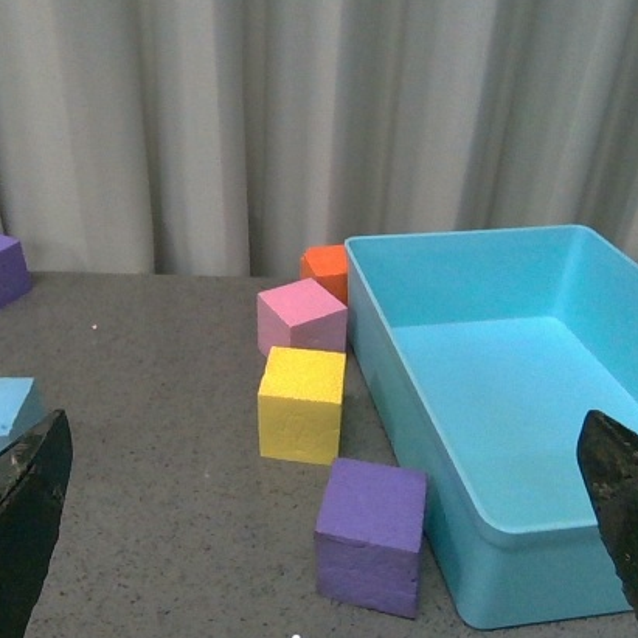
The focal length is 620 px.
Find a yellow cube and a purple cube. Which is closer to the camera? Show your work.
Yellow cube: pixel (300, 396), depth ≈ 43.5 cm
Purple cube: pixel (373, 513), depth ≈ 35.3 cm
Compare the depths: 35.3 < 43.5
Closer: purple cube
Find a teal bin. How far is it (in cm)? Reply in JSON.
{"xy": [494, 336], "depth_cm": 60.9}
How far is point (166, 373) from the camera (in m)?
0.56
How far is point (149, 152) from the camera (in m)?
0.68
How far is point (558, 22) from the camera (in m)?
0.60
